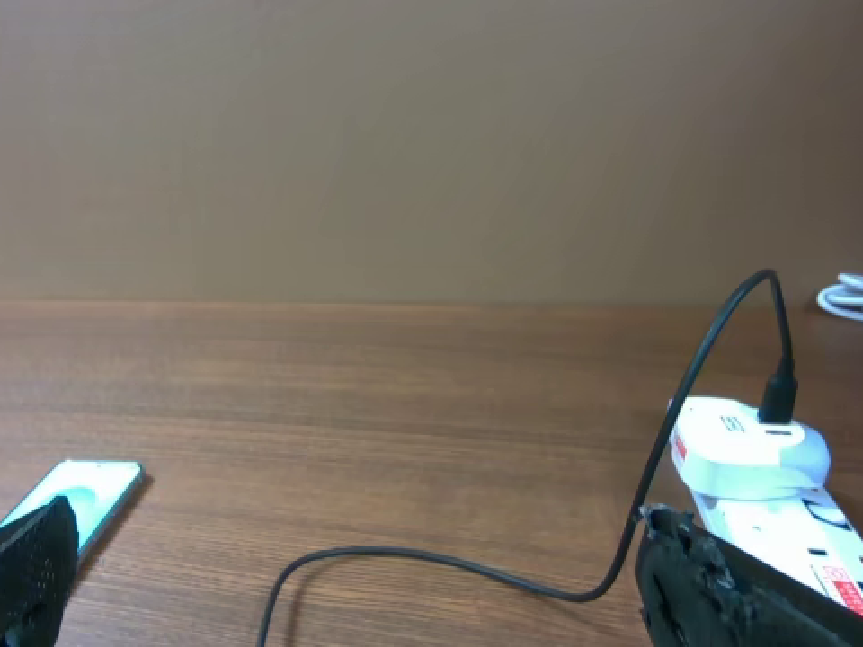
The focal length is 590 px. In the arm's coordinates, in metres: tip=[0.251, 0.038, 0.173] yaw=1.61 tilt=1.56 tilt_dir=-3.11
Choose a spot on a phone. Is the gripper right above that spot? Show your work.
Phone: pixel (99, 484)
Going straight down, the gripper lands: below the image
Offset right in the image ≈ -0.185 m
Offset up in the image ≈ 0.231 m
Image right, in the arm's axes = (cos(yaw), sin(yaw)) = (cos(1.61), sin(1.61)) = (-0.039, 0.999)
Image up, in the arm's axes = (-sin(yaw), cos(yaw)) = (-0.999, -0.039)
Move = offset right × image right + offset up × image up = -0.185 × (-0.039, 0.999) + 0.231 × (-0.999, -0.039) = (-0.224, -0.194) m
New position = tip + move = (0.251, 0.038) + (-0.224, -0.194) = (0.027, -0.156) m
Length of the move = √((-0.224)² + (-0.194)²) = 0.296 m
Lined up (within 0.02 m)? 0.296 ≥ 0.02, so no
